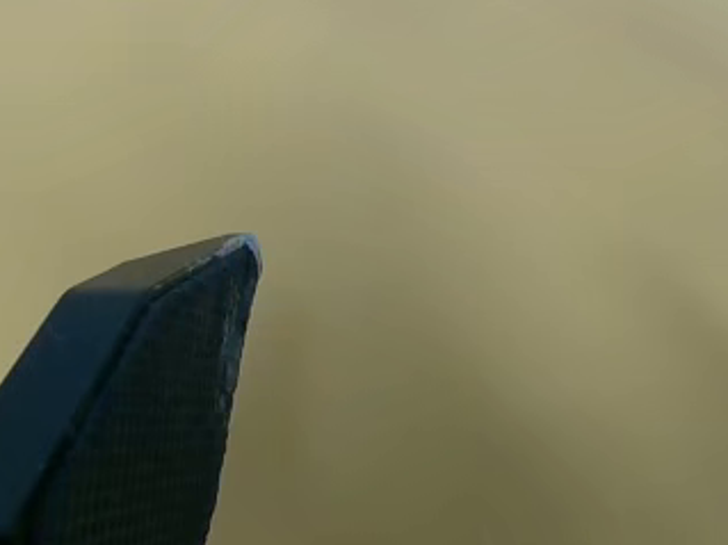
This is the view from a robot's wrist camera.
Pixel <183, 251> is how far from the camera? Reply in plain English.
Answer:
The camera is separated from pixel <183, 251> by 97 millimetres.
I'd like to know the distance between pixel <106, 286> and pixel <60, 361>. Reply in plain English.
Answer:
The straight-line distance between pixel <106, 286> and pixel <60, 361> is 11 millimetres.
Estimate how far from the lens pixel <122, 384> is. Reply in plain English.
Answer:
In camera coordinates, pixel <122, 384> has a depth of 71 millimetres.
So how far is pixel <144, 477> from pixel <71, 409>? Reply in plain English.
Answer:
The Euclidean distance from pixel <144, 477> to pixel <71, 409> measures 11 millimetres.
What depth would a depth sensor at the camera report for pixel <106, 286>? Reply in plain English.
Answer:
The depth of pixel <106, 286> is 81 millimetres.
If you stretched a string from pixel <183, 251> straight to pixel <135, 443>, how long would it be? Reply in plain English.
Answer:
A straight line from pixel <183, 251> to pixel <135, 443> would be 28 millimetres long.
